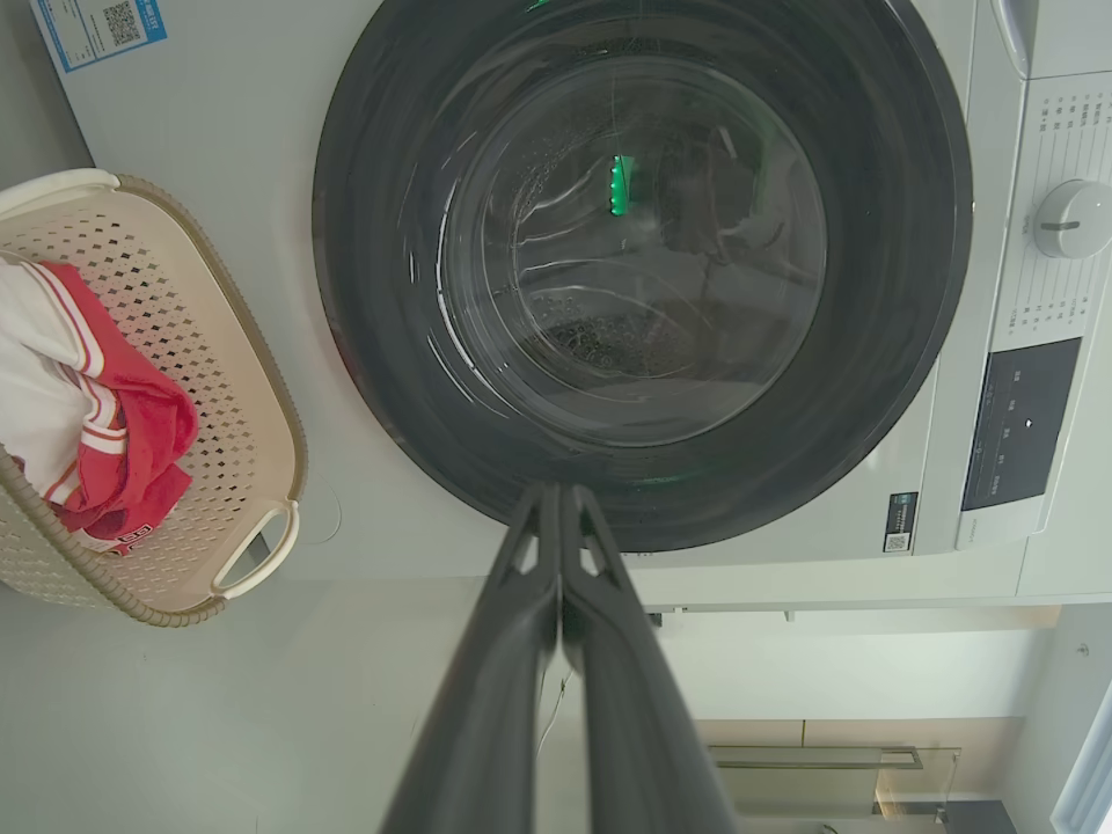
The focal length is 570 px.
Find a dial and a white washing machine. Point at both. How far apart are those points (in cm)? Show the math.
Dial: pixel (1072, 219), depth ~ 40.7 cm
White washing machine: pixel (209, 104), depth ~ 42.0 cm
Offset in the image plane ~ 66.1 cm
Depth offset = 42.0 - 40.7 = 1.3 cm
Straight-line distance = sqrt(offset in the image plane**2 + depth offset**2) = sqrt(66.1**2 + 1.3**2) = 66.1 cm
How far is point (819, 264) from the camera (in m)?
0.424
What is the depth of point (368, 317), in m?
0.450
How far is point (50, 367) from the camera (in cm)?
34.6
